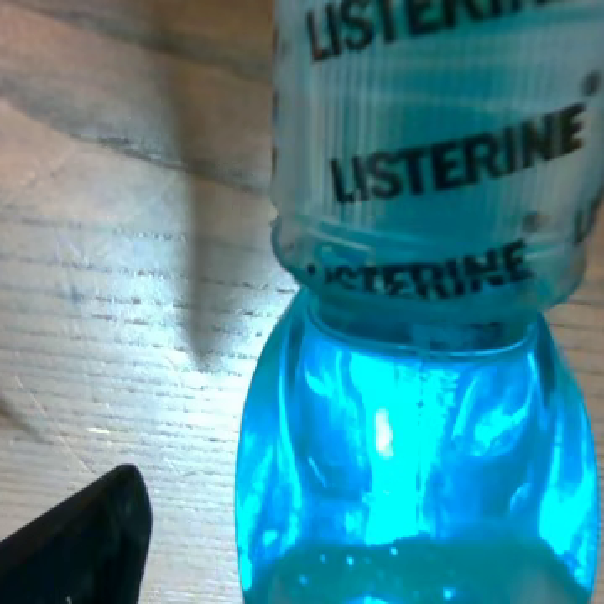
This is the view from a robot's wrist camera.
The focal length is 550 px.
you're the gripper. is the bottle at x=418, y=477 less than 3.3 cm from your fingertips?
yes
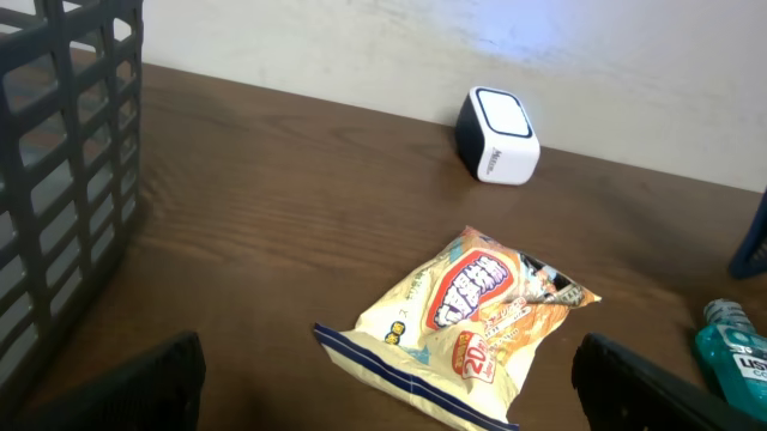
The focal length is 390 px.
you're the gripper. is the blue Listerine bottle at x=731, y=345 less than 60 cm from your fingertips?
yes
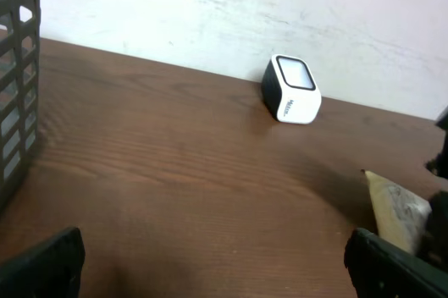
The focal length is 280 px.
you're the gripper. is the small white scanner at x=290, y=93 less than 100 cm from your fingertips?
yes
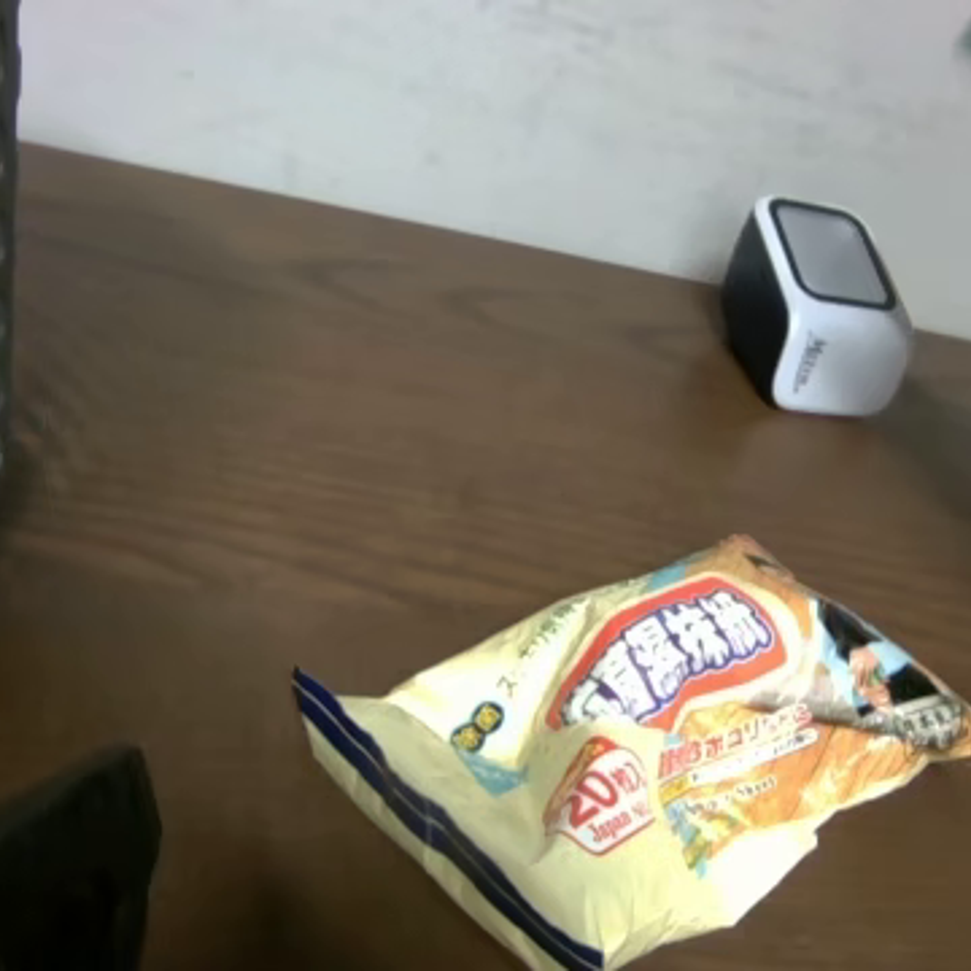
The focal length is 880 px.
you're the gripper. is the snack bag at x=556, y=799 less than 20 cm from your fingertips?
yes
